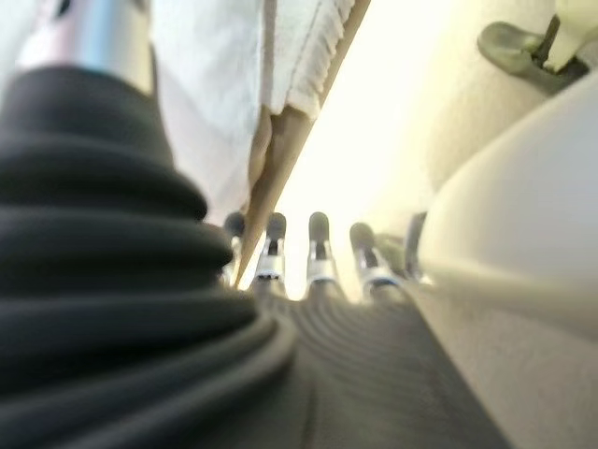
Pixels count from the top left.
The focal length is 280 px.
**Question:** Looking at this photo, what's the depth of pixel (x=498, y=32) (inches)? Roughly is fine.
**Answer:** 18 inches

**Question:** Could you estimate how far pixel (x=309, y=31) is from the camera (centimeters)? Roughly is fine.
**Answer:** 34 centimeters

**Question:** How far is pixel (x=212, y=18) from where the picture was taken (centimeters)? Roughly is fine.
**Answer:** 25 centimeters

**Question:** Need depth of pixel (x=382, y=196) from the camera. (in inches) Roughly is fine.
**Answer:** 20 inches

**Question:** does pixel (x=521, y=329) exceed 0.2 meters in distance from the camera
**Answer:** yes

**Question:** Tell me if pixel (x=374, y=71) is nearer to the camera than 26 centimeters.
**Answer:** no

